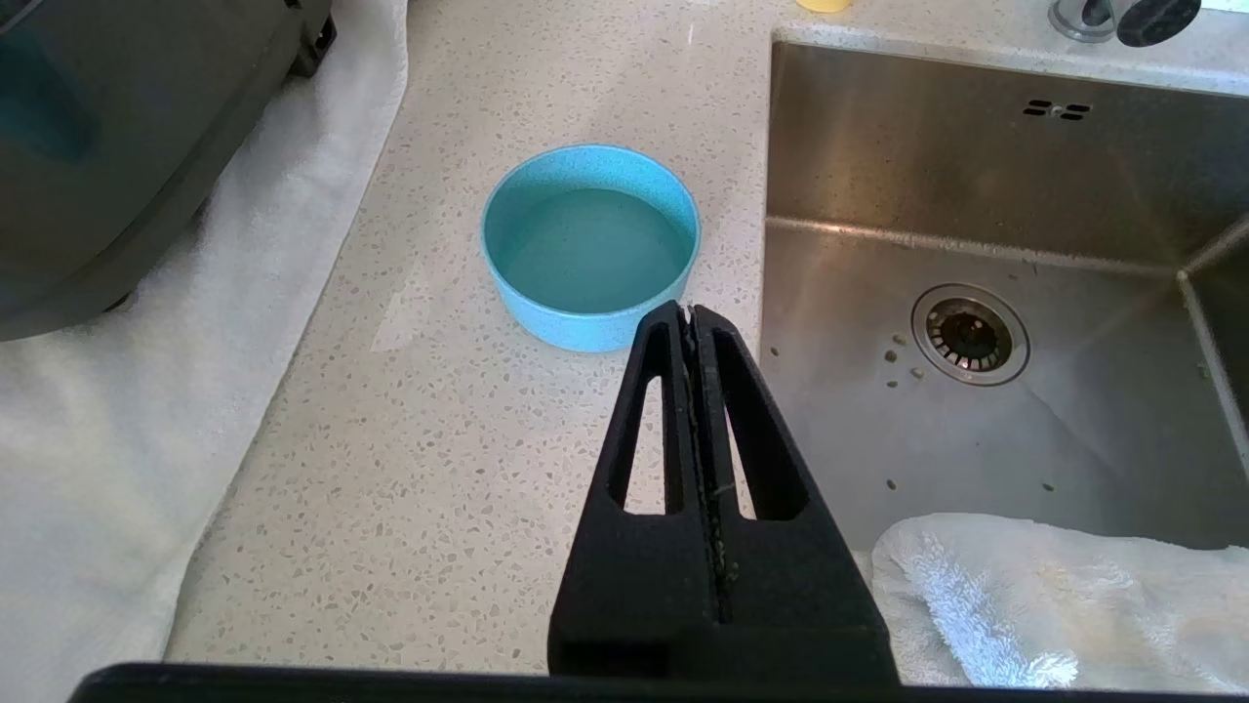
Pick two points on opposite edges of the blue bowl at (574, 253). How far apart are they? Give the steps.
Real span: about 11.9 cm
Edge pixels: (511, 313), (665, 168)
Apparent span = sqrt((665 - 511)^2 + (313 - 168)^2) = 212 px
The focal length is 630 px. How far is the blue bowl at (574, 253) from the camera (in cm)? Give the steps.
Distance from the camera = focal length * real span / apparent span = 630 * 11.9 / 212 = 35.4 cm
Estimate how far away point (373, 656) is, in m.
0.273
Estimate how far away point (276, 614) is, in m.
0.281
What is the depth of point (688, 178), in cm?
41.3
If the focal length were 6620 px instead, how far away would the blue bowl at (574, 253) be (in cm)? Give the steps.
Distance from the camera = focal length * real span / apparent span = 6620 * 11.9 / 212 = 371.6 cm
